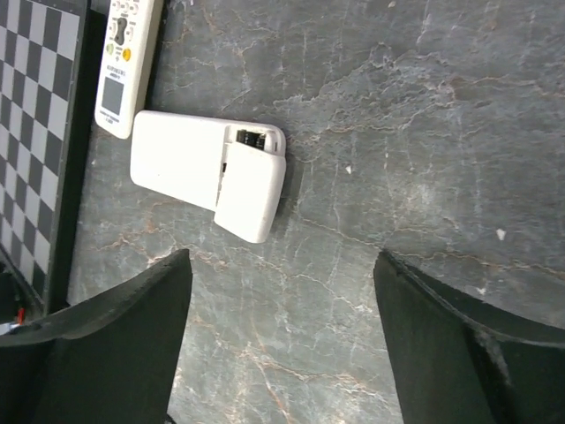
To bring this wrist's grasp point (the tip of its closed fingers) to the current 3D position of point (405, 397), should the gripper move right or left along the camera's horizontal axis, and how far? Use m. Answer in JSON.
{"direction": "right", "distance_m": 0.035}

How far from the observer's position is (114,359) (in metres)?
0.079

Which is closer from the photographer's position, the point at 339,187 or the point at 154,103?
the point at 339,187

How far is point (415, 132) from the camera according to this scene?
0.542ft

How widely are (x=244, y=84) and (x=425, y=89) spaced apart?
0.361 feet

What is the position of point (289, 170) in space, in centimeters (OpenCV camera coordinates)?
(0.4, -2.3, 21.0)

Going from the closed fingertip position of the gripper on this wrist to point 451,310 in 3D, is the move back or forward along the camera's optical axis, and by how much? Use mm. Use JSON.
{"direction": "back", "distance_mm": 64}

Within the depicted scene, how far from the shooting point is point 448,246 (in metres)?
0.158

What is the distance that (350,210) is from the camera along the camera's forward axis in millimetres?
187

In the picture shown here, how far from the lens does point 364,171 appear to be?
181mm

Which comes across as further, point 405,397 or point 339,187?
point 339,187

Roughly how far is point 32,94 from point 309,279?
36.0 cm

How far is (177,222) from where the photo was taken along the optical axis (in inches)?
10.89

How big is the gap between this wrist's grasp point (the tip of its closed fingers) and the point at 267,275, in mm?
77

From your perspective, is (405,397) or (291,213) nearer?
(405,397)

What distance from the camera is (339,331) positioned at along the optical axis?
7.65 inches

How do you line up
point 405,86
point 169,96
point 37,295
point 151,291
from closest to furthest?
point 151,291
point 405,86
point 169,96
point 37,295

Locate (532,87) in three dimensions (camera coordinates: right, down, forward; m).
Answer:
(0.091, -0.045, 0.137)

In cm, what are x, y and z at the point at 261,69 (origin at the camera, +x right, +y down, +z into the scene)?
(-1.2, -8.2, 21.9)

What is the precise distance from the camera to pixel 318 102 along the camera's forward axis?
196 mm

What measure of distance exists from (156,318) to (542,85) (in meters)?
0.151

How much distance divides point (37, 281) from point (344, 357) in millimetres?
361

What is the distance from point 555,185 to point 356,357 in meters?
0.116

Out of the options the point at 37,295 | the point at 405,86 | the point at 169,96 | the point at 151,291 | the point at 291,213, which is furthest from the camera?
the point at 37,295

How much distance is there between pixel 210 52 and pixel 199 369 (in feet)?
0.709

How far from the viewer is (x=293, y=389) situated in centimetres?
21.6

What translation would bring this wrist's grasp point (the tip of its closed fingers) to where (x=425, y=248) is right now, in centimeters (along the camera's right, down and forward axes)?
(6.2, -0.1, 1.5)
